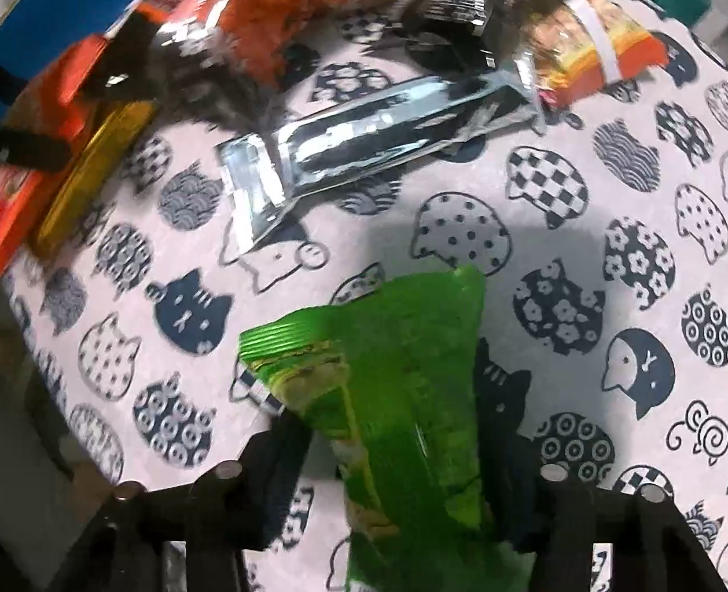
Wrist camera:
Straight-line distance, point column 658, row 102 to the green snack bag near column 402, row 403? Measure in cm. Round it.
20 cm
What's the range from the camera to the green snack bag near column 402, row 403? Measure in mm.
89 mm
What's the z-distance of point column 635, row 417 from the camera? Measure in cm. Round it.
11 cm
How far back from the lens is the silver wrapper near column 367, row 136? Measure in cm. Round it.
12 cm
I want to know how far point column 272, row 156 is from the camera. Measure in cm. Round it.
13 cm
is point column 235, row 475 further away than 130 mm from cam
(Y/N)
N
